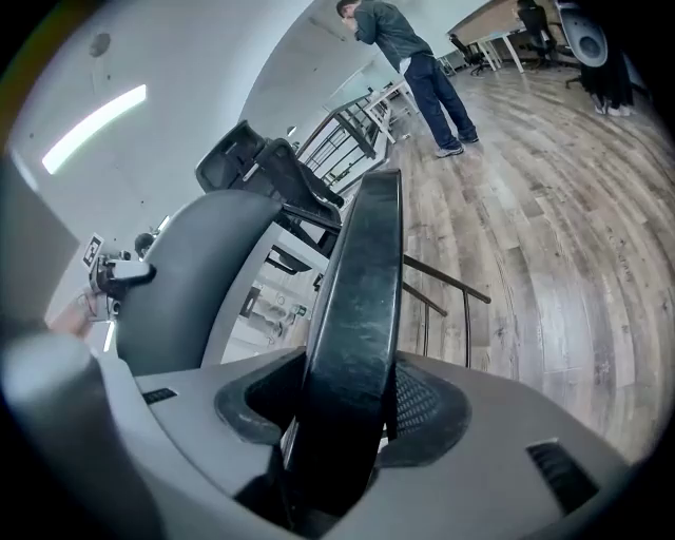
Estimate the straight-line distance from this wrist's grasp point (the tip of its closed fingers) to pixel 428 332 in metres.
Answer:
0.711

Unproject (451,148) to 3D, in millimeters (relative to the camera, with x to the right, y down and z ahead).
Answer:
(932, -1026, 975)

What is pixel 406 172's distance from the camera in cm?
143.3

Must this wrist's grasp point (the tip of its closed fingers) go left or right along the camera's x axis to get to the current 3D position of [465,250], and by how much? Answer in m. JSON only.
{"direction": "right", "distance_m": 0.633}

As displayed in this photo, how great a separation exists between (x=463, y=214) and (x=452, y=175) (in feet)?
1.464

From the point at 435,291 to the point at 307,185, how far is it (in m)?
0.888

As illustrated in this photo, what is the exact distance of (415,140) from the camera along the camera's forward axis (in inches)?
65.82

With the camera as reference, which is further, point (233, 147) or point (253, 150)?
point (253, 150)

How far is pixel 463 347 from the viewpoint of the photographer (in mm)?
501

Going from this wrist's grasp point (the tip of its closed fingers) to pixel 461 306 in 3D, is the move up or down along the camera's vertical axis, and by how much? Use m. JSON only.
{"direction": "down", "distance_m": 0.105}

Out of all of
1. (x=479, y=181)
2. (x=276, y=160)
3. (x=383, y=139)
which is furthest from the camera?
(x=383, y=139)

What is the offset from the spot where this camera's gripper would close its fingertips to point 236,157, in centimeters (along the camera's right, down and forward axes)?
(-38.2, -47.4, 35.1)

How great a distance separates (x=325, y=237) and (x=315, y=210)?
17.6 cm

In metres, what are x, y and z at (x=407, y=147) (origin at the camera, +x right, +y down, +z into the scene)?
(0.894, -1.651, 1.725)

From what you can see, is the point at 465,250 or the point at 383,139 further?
the point at 383,139

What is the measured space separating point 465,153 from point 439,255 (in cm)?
101.9

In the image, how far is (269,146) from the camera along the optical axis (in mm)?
570

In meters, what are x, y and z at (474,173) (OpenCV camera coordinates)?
(0.918, -0.668, 0.802)

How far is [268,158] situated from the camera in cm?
58.9

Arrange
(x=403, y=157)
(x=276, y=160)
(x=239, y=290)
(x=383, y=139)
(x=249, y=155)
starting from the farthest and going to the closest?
1. (x=383, y=139)
2. (x=403, y=157)
3. (x=276, y=160)
4. (x=249, y=155)
5. (x=239, y=290)

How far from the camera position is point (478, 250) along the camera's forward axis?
62.3 cm

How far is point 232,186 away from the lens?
54.0 centimetres

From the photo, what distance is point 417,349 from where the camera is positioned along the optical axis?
2.105 feet

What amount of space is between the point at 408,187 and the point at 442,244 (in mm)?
777

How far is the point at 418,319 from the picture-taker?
2.336 ft

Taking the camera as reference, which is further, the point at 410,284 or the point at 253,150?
the point at 410,284

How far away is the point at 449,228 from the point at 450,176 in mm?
525
